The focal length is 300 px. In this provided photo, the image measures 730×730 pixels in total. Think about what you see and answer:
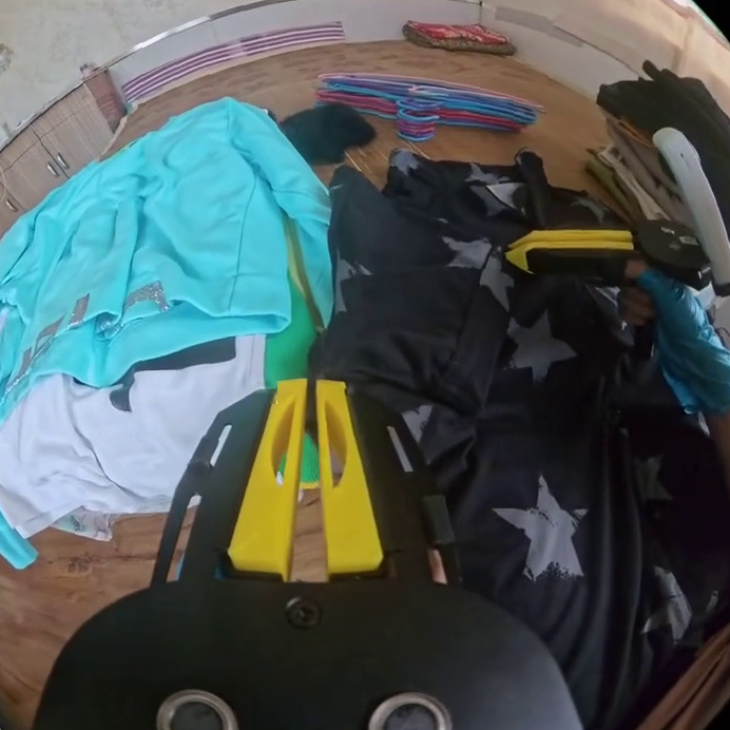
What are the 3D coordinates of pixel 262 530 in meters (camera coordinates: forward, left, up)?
(0.062, 0.024, -0.040)

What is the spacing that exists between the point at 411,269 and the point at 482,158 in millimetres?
389

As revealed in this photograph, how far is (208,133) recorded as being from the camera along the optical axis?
327mm

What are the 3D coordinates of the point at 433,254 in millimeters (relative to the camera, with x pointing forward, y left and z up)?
(299, -73, 114)

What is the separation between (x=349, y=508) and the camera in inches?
2.77

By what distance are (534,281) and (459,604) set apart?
1.081 feet

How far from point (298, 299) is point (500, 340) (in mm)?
189

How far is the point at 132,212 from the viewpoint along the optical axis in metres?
0.295

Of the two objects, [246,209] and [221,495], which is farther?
[246,209]

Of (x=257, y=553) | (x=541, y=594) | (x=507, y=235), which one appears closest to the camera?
(x=257, y=553)

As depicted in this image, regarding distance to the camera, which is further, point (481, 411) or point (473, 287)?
point (473, 287)

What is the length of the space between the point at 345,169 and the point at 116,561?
49.52 inches

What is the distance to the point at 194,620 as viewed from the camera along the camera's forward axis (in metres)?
0.036

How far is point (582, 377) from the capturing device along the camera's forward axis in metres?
0.255

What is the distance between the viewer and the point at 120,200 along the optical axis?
0.329 meters

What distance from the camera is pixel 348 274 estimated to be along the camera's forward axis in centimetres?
23.9

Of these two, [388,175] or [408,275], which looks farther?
[388,175]

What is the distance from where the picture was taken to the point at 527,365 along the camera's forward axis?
0.851ft

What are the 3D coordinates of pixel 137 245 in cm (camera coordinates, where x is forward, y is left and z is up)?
(27.3, 26.6, 15.0)

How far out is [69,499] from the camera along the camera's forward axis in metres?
0.211

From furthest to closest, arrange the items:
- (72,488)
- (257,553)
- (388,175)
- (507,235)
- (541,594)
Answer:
(388,175) > (507,235) > (72,488) > (541,594) > (257,553)

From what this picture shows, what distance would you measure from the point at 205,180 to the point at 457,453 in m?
0.410

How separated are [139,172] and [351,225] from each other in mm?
424
